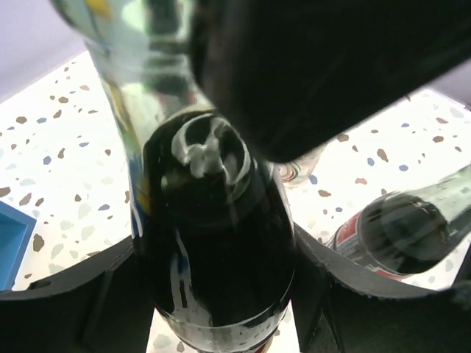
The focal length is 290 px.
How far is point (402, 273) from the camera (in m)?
0.203
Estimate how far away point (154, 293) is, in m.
0.099
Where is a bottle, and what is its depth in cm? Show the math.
Location: (406, 231)
Opposite edges: (395, 191), (423, 270)
Apparent span = √((423 - 395)² + (270 - 191)²) = 84 px
True span ≈ 5.6 cm
Distance = focal length × true span / apparent span = 290 × 5.6 / 84 = 19.3 cm
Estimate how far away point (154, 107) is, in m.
0.063
